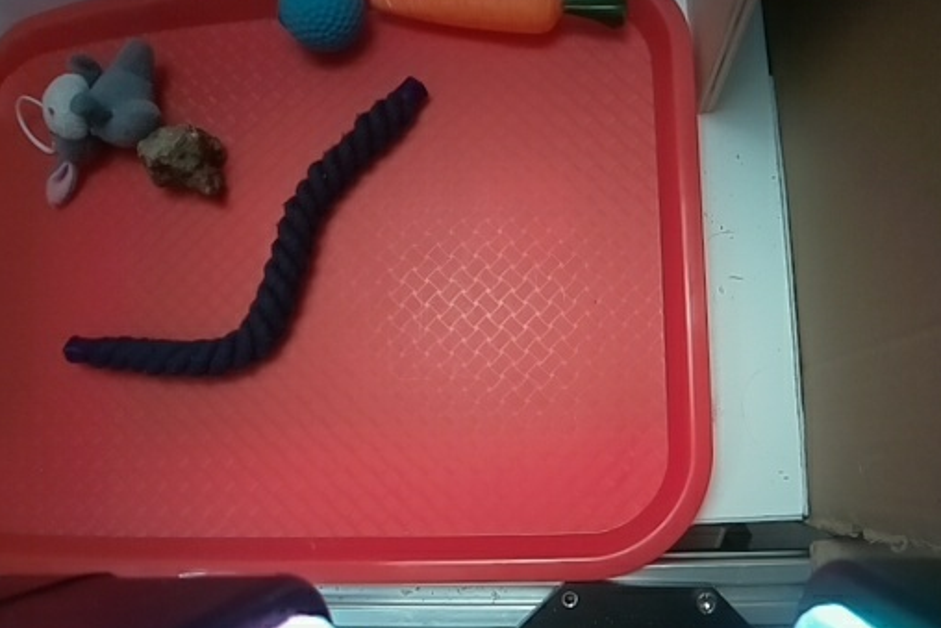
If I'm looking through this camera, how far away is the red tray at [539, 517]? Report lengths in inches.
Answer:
Roughly 11.0 in from the viewpoint.
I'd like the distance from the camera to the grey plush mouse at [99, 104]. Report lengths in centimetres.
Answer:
27.8 cm from the camera.
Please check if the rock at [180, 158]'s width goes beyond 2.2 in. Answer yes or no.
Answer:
No
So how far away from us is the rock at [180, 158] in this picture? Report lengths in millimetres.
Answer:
276 mm, roughly.
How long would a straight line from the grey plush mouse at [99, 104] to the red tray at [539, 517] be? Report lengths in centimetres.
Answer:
My estimate is 29.3 cm.
